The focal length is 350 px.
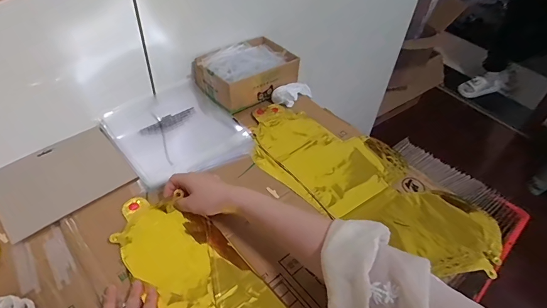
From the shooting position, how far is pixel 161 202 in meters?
0.55

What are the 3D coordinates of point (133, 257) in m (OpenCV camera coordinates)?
(-0.194, 0.143, 0.480)

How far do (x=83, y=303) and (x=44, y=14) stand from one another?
1.512 ft

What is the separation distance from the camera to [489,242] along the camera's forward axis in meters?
0.56

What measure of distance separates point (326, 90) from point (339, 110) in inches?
4.95

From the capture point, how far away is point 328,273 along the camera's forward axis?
38.9 cm

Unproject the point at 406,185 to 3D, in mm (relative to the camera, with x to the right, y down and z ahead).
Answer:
(231, 55, 629)

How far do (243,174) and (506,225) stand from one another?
77.6 centimetres

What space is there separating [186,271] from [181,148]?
0.40 meters

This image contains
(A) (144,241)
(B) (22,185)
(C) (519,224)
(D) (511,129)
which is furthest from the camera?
(D) (511,129)

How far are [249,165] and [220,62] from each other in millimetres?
233

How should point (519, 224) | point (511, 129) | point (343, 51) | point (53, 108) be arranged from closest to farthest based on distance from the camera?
point (53, 108)
point (519, 224)
point (343, 51)
point (511, 129)

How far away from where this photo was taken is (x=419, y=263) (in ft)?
1.24

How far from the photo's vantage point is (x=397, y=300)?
0.35 m

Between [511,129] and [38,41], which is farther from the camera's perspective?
[511,129]

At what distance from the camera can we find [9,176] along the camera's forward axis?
1.830 ft

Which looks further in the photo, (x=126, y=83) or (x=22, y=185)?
(x=126, y=83)

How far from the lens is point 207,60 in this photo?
716 millimetres

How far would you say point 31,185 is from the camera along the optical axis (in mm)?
562

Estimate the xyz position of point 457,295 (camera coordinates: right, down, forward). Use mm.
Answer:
(175, 135, 345)

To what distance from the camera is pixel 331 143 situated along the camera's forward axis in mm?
676

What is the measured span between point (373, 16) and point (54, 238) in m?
1.23

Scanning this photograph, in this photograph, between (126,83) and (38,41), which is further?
(126,83)
